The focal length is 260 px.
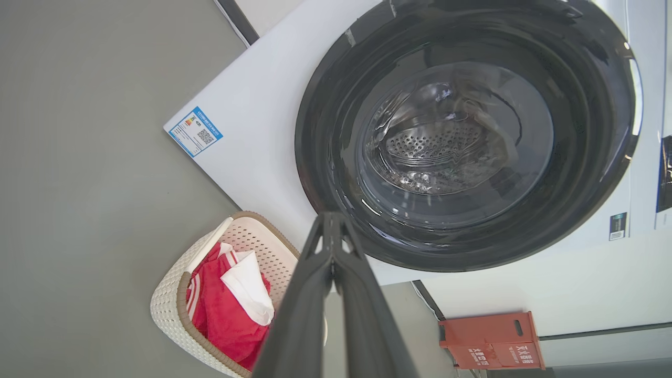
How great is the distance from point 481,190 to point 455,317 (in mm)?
1749

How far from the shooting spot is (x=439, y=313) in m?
1.853

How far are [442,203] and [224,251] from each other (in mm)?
458

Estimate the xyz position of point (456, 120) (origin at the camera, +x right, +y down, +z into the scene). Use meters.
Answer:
(0.208, -0.136, 0.435)

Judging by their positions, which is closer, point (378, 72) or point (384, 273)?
point (378, 72)

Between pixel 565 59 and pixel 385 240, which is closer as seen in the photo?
pixel 565 59

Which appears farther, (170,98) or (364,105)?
(170,98)

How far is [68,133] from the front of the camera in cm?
40.1

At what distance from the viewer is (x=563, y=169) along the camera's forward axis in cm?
39.1

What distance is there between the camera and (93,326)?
0.359m

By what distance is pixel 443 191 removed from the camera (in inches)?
20.66

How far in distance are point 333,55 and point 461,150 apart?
281 mm

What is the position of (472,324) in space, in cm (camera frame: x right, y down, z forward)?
(97.2, 88.7, 177.5)

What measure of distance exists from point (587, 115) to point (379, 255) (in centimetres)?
43.1

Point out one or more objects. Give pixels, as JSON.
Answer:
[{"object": "red-orange crate", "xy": [490, 341]}]

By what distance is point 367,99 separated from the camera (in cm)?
41.6

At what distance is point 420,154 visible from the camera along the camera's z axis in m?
0.496

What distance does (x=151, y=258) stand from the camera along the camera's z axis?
0.455m
